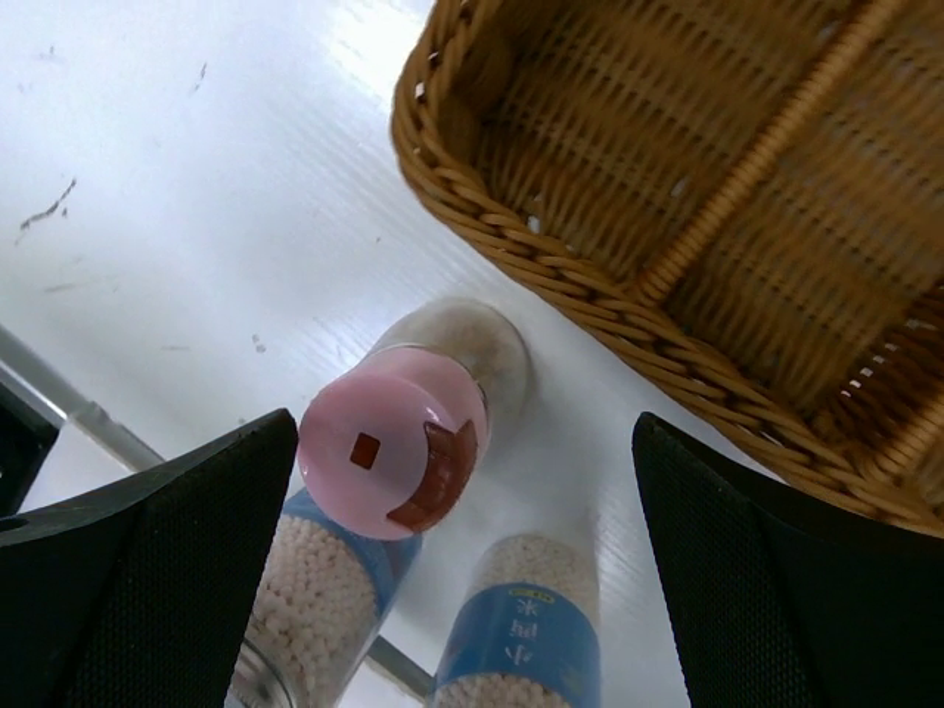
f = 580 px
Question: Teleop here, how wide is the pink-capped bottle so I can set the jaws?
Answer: Around 4.2 cm

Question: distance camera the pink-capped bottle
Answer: Around 14.9 cm

